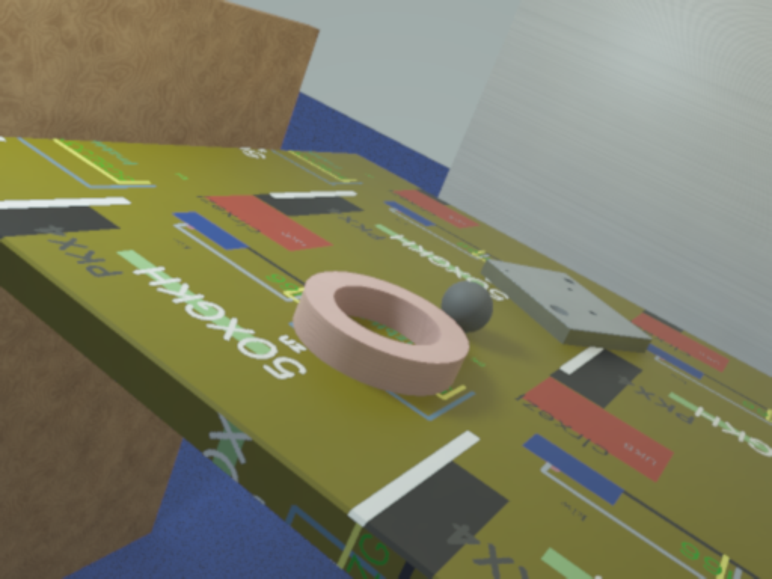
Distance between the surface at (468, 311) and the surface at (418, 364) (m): 0.120
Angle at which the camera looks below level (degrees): 20
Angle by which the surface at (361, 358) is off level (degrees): 90
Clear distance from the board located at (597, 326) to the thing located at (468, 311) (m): 0.094
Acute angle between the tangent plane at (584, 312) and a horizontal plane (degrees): 1
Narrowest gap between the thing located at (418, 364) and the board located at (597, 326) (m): 0.154
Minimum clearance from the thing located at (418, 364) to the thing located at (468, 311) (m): 0.025
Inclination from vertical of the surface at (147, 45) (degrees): 0
